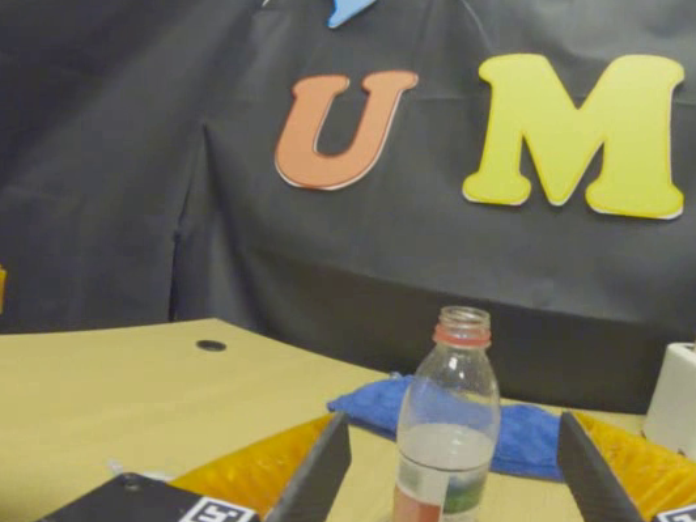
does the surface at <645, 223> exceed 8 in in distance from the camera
Yes
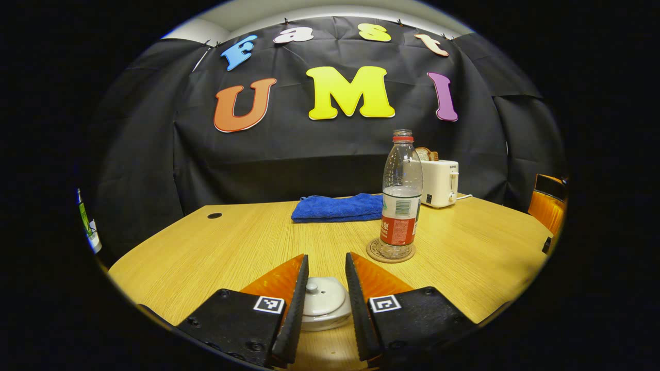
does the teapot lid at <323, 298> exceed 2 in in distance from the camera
Yes
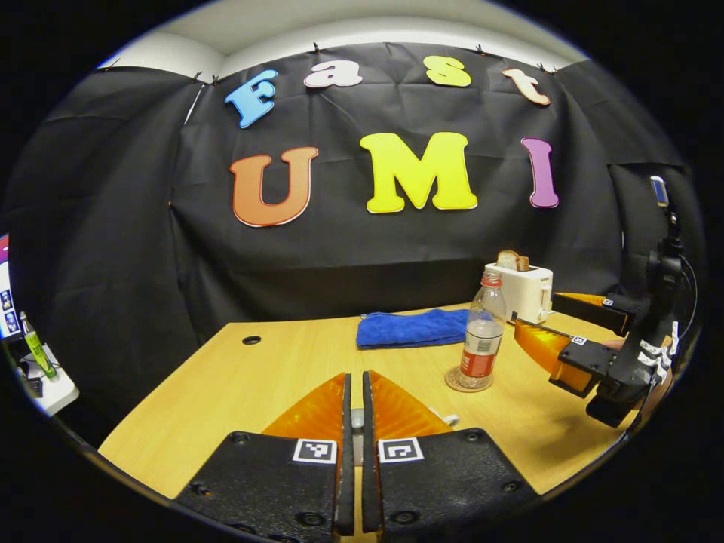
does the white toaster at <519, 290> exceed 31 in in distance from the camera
No
